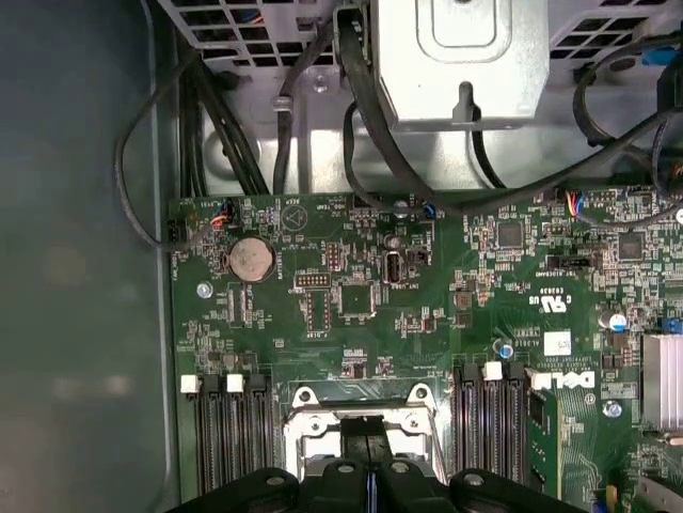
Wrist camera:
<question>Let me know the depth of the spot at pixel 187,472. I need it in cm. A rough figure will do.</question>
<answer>20</answer>
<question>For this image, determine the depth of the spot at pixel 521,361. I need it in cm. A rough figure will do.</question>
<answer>20</answer>
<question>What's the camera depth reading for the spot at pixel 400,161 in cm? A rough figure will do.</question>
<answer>14</answer>
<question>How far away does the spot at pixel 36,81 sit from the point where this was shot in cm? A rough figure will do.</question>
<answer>12</answer>
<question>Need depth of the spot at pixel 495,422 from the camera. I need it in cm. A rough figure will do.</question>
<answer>20</answer>
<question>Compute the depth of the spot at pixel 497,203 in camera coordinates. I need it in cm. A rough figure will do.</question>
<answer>19</answer>
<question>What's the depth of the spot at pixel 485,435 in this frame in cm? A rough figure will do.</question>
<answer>20</answer>
